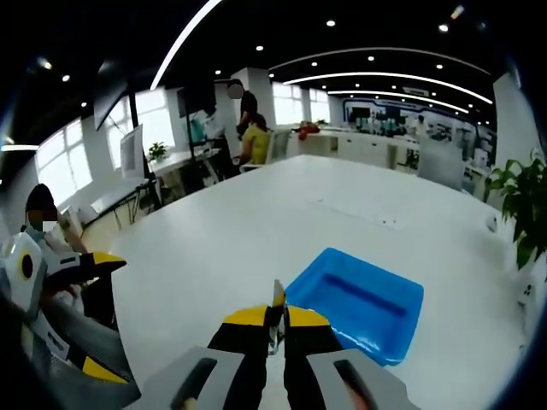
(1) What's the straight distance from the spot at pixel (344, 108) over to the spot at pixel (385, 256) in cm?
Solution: about 630.9 centimetres
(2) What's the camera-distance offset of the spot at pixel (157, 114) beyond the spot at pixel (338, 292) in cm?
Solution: about 276.9 centimetres
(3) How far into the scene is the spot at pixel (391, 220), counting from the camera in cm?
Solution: about 40.2 centimetres
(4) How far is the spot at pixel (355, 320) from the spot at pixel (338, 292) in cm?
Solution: about 5.5 centimetres
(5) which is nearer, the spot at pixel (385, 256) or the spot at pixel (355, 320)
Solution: the spot at pixel (355, 320)
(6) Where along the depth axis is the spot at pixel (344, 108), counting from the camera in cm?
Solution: about 493.0 centimetres
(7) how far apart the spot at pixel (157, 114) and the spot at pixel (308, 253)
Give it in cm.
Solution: about 462.5 centimetres
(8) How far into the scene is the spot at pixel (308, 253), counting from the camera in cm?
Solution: about 34.0 centimetres
